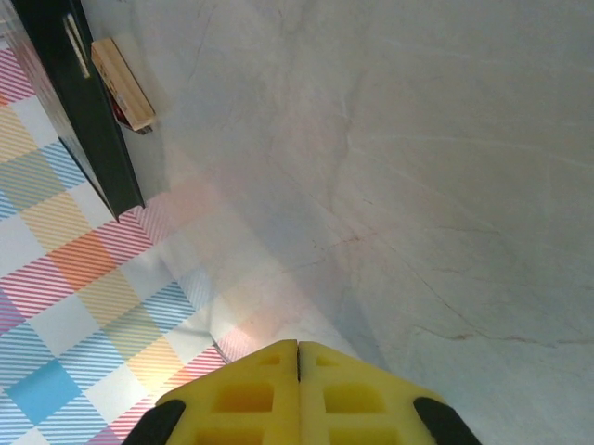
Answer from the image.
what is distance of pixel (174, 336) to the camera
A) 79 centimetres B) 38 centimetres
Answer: A
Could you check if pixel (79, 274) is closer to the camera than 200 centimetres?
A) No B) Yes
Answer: B
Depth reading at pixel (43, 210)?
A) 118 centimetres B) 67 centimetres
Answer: B
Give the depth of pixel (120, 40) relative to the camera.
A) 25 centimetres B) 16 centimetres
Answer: A
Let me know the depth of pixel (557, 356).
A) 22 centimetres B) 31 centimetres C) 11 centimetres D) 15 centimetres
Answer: C
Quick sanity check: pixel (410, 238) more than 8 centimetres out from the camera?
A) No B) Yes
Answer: B
